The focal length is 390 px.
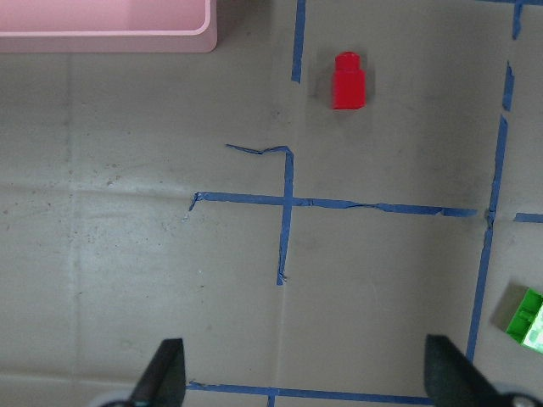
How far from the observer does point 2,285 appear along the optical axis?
0.48 metres

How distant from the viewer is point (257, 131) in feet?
1.47

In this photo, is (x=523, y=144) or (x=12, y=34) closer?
(x=12, y=34)

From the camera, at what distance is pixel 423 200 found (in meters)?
0.46

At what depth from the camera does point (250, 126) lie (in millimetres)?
447

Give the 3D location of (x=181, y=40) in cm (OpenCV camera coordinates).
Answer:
(-8.2, -14.7, 35.4)

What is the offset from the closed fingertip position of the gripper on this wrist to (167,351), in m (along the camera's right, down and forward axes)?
(-0.047, -0.008, -0.027)

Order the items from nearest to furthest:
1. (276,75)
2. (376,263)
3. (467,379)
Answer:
(467,379) → (276,75) → (376,263)

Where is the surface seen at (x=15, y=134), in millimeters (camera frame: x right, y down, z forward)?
(-295, -79, 450)

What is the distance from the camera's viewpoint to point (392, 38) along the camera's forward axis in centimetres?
43.3

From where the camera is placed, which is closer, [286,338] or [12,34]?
[12,34]

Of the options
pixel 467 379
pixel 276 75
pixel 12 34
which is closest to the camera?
pixel 467 379

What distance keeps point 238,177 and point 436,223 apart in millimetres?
237

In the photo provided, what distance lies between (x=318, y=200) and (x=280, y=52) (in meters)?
0.17

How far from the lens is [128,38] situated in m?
0.35

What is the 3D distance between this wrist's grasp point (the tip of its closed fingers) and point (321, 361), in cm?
35.7

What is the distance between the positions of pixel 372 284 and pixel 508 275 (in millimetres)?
163

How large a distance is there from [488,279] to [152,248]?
402 mm

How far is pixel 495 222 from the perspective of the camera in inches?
18.13

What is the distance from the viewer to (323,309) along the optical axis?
1.564 ft

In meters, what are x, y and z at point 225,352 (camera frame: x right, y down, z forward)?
(-0.059, 0.183, 0.486)

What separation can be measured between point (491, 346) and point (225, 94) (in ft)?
1.44

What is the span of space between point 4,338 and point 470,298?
0.57m

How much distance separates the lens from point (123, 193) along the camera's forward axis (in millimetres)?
459

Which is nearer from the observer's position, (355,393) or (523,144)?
(523,144)

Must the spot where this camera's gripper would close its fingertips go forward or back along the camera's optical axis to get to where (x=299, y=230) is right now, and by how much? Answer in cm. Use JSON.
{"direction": "forward", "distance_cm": 30.4}

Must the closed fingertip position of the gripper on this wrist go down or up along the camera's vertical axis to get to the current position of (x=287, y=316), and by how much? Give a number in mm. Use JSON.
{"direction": "down", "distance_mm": 80}
